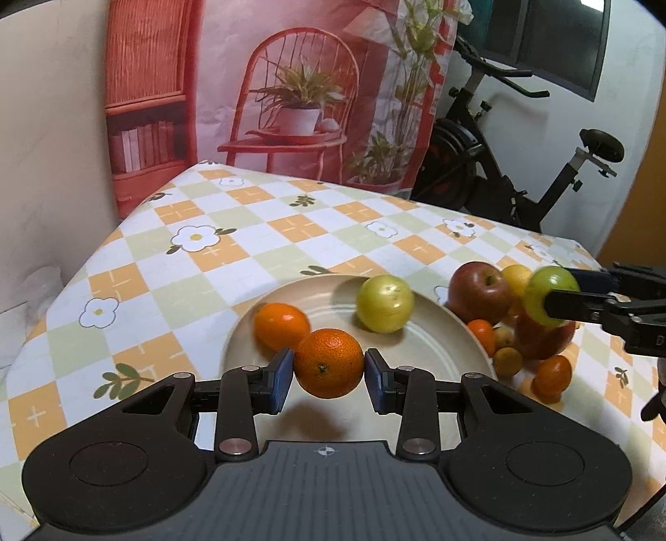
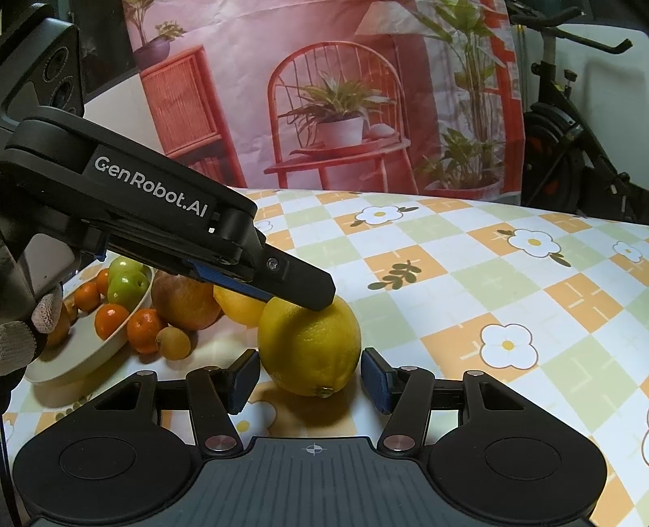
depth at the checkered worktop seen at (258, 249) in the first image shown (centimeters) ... 32.9
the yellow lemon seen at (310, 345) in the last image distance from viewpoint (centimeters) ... 12.5
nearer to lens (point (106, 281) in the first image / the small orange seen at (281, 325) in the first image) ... small orange seen at (281, 325) in the first image
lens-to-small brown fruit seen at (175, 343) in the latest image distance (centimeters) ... 20.1
